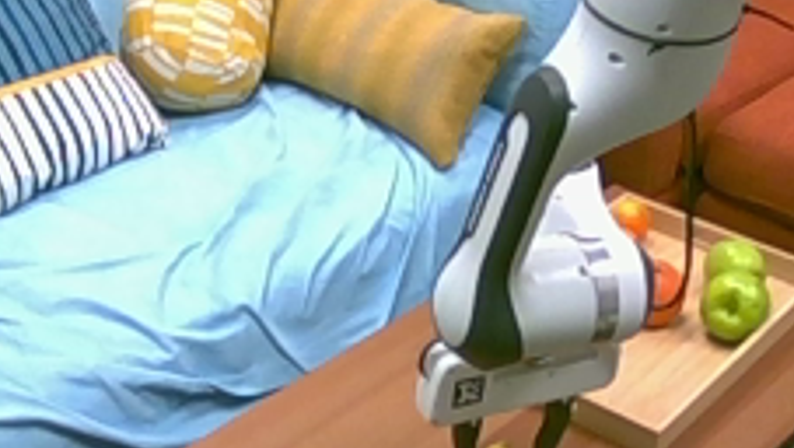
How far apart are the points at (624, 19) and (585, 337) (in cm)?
26.1
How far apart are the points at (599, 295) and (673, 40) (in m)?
0.225
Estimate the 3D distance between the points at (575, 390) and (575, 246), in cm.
23.4
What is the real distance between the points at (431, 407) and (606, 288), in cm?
22.3
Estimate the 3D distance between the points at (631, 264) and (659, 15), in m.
0.232
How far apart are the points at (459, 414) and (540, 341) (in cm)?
21.1
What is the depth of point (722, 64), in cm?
97.4
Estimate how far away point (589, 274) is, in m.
1.091
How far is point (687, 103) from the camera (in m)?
0.984
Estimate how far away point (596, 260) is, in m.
1.100
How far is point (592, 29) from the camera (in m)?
0.978
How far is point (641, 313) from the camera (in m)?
1.118
